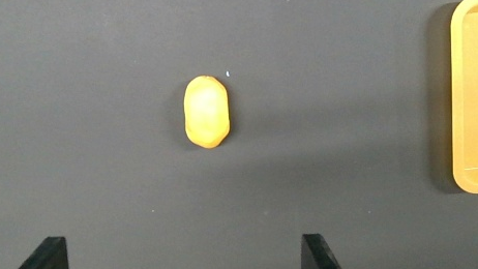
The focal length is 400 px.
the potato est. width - 5.6cm
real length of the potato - 9.0cm
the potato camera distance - 48.3cm
